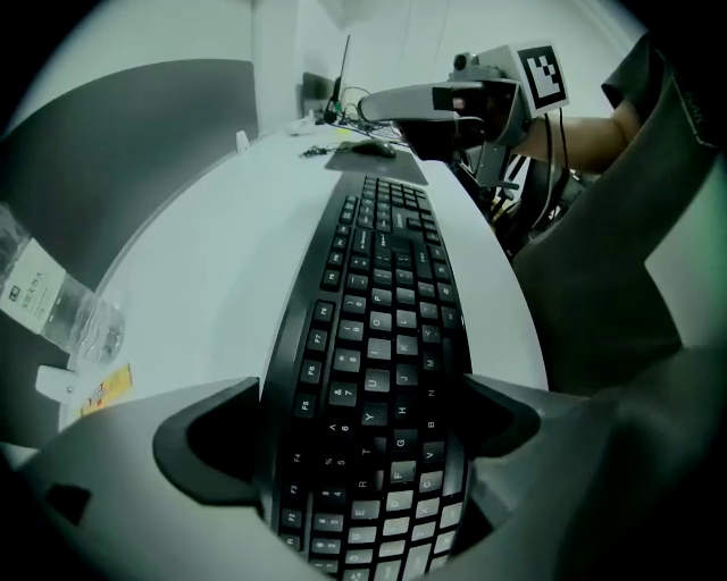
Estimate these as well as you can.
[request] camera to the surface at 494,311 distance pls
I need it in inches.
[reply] 6.4 inches
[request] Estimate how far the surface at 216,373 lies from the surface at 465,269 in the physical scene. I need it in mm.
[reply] 271 millimetres
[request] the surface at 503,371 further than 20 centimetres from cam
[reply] no
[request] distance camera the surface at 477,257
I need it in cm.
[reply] 21.5 centimetres
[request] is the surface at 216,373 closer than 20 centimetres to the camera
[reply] yes
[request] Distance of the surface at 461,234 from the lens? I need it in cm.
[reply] 24.0 centimetres
